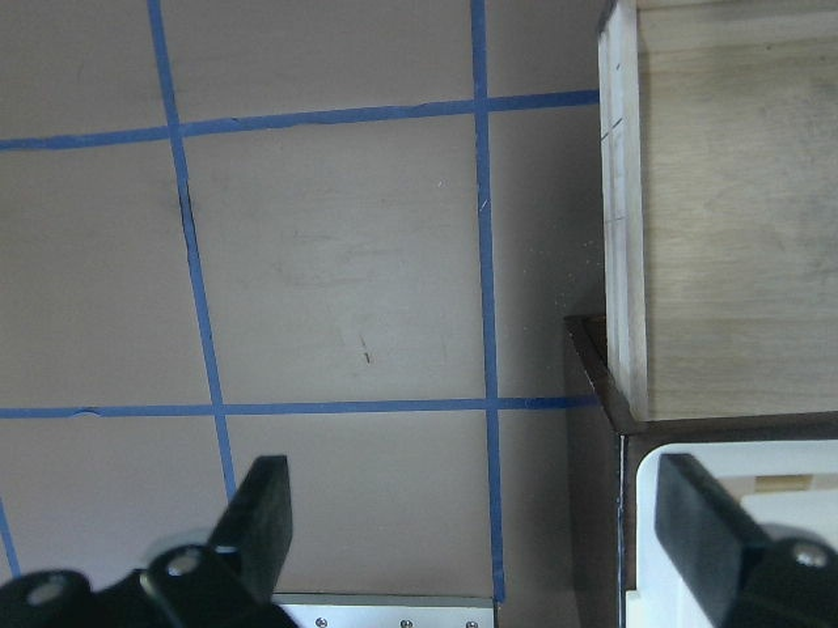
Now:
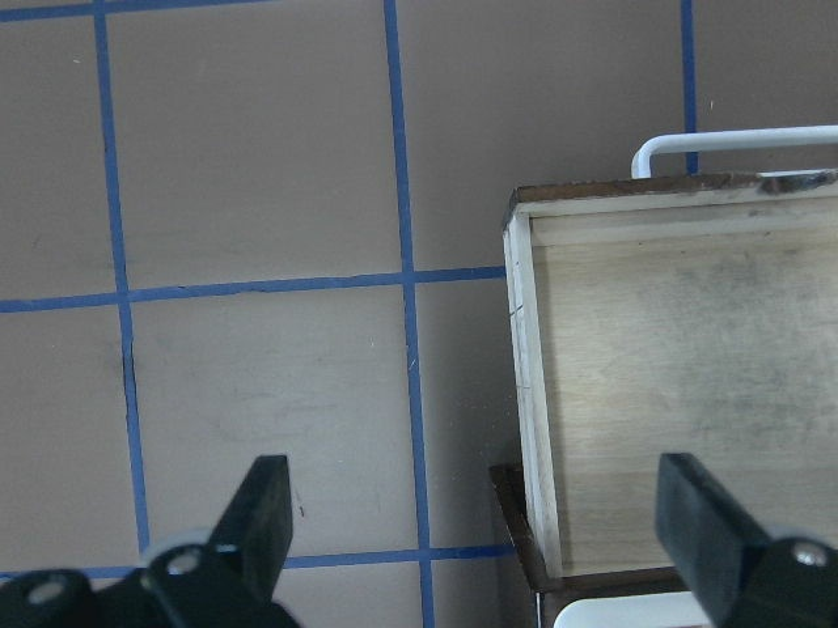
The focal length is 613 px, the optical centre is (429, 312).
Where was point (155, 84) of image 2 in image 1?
out of view
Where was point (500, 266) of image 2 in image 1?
[587, 88]
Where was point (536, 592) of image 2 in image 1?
[620, 434]
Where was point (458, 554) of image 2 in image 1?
[527, 404]
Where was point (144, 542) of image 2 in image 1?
[214, 383]
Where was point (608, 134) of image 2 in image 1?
out of view
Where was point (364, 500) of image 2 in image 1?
[430, 348]
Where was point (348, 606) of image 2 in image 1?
[414, 450]
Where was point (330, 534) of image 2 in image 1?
[396, 380]
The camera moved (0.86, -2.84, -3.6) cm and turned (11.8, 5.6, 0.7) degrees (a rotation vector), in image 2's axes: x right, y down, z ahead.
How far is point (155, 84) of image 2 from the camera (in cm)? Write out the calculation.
In image 1: out of view, so can't triangulate
Depth ≈ 50.6 cm
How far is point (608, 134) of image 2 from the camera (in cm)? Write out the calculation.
In image 1: out of view, so can't triangulate
Depth ≈ 50.6 cm
